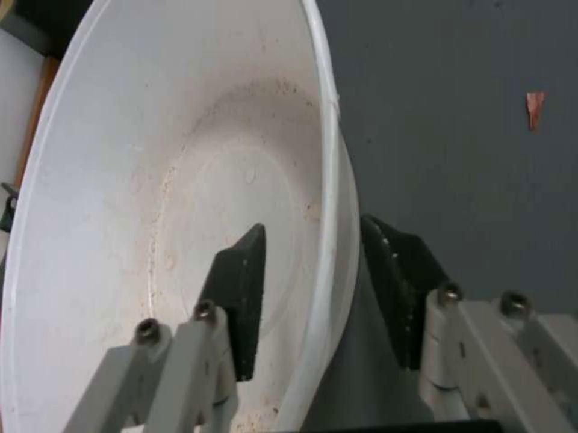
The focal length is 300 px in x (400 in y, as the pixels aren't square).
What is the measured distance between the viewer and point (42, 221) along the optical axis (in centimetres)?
21.0

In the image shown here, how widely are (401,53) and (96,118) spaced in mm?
215

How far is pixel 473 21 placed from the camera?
0.174 metres

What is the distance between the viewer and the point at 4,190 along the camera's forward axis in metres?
0.429

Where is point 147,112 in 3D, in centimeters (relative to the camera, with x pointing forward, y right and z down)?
(21.8, -10.6, -5.9)

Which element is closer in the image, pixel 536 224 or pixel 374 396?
pixel 536 224

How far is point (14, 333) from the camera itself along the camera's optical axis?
19.7 centimetres

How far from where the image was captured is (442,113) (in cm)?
17.5

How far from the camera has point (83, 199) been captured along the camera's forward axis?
0.222 meters

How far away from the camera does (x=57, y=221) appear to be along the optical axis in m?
0.215

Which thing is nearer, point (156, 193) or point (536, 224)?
point (536, 224)

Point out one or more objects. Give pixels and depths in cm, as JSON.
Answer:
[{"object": "container", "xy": [121, 180], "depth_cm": 23.1}]

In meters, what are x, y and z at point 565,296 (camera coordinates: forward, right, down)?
(0.140, 0.132, 0.028)

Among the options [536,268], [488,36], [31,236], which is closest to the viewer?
[536,268]

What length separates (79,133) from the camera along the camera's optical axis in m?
0.210

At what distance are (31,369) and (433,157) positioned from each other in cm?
28.1

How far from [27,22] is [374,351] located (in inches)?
21.55

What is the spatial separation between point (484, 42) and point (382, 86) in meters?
0.059
